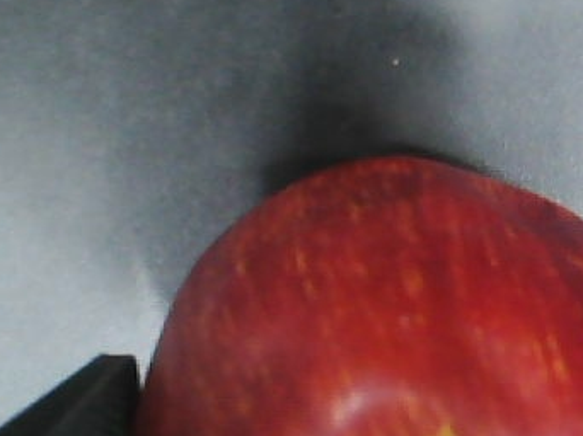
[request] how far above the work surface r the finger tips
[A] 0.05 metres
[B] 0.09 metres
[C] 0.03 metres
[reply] C
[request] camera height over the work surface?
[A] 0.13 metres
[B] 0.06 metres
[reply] A
